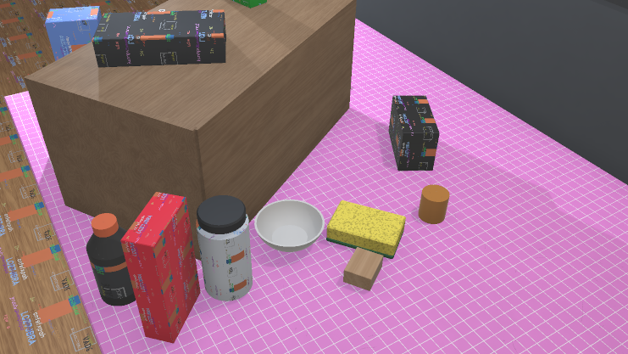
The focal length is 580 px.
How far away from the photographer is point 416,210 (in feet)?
3.038

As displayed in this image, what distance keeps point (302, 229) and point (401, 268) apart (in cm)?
15.8

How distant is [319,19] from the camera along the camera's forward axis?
0.951 meters

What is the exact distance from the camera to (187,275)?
727 mm

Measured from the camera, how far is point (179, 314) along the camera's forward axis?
2.361 feet

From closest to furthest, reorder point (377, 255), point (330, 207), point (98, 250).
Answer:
1. point (98, 250)
2. point (377, 255)
3. point (330, 207)

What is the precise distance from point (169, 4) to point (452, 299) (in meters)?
0.659

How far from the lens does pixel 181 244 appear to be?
69.1cm

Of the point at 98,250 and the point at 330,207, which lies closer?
the point at 98,250

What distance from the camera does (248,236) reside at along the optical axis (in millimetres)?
732

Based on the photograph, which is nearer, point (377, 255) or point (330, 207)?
point (377, 255)

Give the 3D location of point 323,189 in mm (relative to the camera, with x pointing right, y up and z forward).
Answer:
(15, -21, 963)

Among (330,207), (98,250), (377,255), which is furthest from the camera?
(330,207)

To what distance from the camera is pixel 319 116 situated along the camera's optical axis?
1.032m

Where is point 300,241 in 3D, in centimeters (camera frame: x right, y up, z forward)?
(-2.0, -9.5, 86.0)

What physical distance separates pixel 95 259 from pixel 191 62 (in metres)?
0.298

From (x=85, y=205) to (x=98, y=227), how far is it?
0.214 m

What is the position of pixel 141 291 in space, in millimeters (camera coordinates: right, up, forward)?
(-200, -132, 669)

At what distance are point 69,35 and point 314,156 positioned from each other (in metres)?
0.495

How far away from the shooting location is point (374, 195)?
954 mm

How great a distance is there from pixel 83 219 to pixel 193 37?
0.334 meters

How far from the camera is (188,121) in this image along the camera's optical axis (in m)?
0.703
